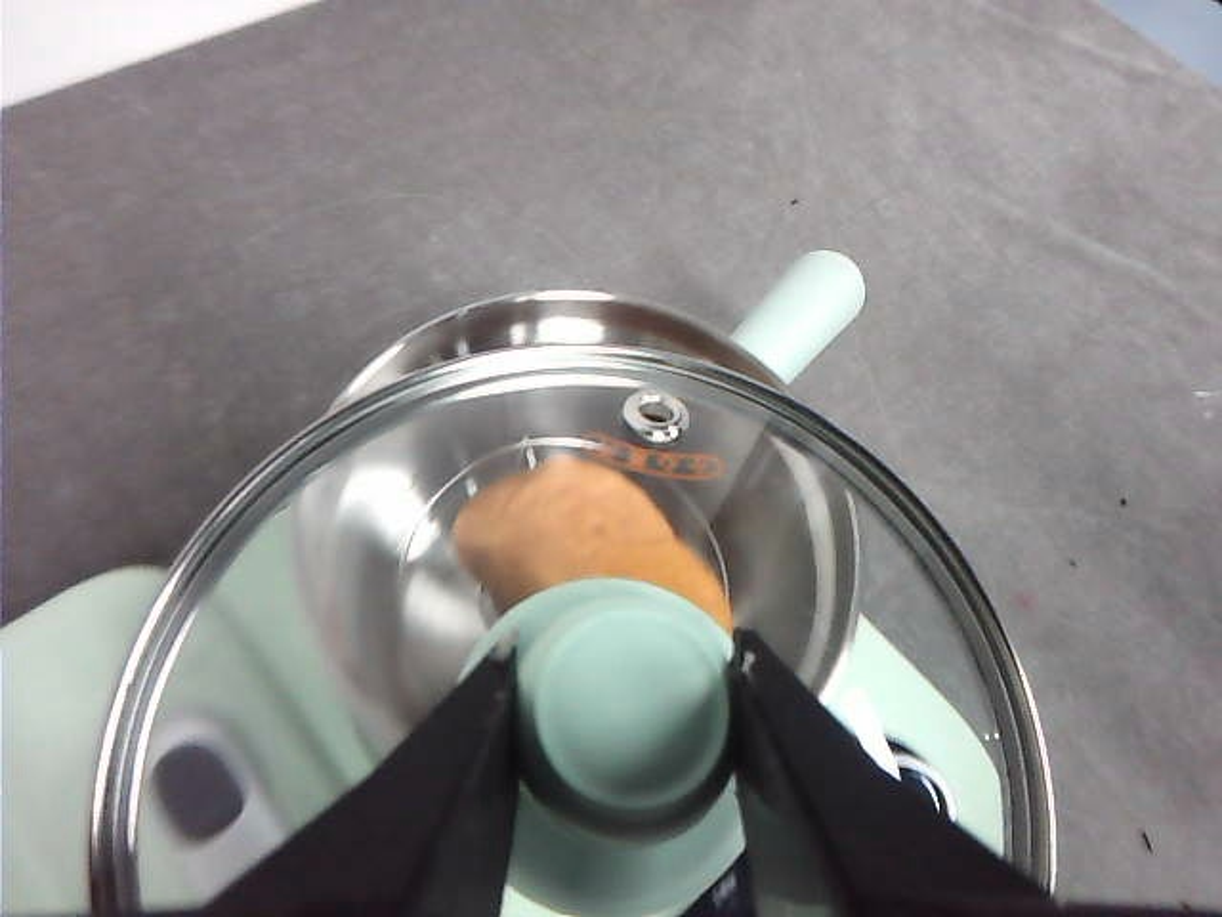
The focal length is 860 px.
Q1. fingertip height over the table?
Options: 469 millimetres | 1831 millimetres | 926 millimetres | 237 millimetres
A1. 237 millimetres

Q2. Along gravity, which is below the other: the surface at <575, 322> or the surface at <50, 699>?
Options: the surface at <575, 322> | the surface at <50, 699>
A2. the surface at <50, 699>

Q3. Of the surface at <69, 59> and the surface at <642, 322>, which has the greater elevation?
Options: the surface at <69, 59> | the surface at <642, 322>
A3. the surface at <642, 322>

